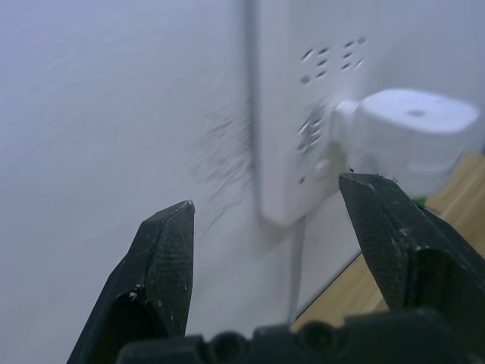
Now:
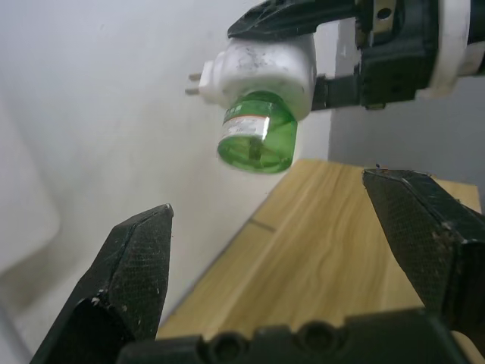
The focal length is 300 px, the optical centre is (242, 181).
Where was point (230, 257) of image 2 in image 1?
hidden
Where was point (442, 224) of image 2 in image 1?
on the gripper
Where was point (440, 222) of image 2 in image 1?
on the gripper
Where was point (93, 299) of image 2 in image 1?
on the gripper
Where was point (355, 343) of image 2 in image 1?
on the gripper
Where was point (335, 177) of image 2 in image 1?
out of view
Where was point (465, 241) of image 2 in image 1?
on the gripper
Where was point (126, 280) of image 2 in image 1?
on the gripper
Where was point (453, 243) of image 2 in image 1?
on the gripper
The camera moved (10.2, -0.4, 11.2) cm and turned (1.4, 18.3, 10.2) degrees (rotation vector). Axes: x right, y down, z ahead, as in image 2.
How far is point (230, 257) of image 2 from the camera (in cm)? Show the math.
Match in image 1: hidden, so can't triangulate
Depth by eye ≈ 37.2 cm
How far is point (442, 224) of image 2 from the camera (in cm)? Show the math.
Match in image 1: it moves with the camera, so can't triangulate
Depth by eye ≈ 6.4 cm
